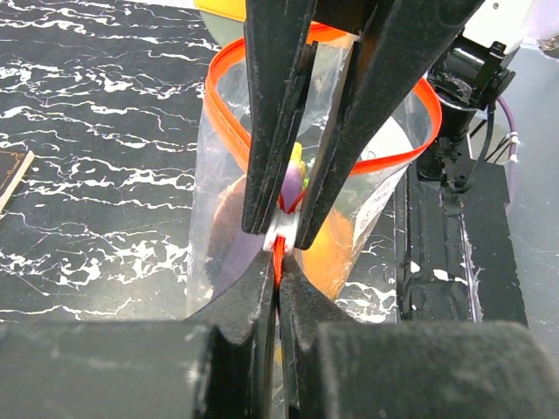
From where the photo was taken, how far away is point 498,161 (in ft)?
1.647

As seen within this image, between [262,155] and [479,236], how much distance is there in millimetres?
409

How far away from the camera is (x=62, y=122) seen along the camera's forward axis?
51.3cm

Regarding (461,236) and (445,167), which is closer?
(461,236)

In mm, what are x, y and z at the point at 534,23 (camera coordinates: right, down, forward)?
(437, -320, 639)

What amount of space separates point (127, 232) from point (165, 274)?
2.79 inches

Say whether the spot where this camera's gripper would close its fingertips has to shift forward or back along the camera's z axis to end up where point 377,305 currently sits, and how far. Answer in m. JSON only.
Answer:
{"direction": "forward", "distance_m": 0.234}

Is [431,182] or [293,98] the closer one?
[293,98]

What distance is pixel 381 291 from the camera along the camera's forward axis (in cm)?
39.1

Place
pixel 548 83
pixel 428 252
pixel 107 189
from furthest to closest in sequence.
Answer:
pixel 548 83 → pixel 107 189 → pixel 428 252

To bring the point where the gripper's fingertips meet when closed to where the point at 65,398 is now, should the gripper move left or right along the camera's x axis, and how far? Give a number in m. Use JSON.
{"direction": "left", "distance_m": 0.017}

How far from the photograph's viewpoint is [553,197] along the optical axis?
0.472 meters

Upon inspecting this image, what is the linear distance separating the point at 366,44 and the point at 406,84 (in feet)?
0.049

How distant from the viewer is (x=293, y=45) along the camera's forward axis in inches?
3.28

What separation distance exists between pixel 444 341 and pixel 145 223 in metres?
0.428

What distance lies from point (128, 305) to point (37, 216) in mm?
162

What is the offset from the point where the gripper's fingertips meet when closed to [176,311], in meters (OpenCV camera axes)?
(-0.100, 0.080, 0.222)

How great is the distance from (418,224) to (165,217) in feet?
0.965

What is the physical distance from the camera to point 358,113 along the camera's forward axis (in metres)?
0.092

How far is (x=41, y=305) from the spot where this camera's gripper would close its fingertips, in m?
0.329

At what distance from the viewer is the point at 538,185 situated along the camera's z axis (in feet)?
1.583

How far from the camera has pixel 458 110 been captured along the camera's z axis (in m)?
0.456

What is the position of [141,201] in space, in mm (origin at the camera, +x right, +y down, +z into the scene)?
(-161, -10, 444)

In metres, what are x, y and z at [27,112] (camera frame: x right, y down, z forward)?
(-0.349, -0.135, 0.522)

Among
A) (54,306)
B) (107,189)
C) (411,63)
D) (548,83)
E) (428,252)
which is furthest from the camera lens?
(548,83)

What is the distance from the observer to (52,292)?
1.234 ft

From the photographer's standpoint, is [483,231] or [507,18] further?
[483,231]
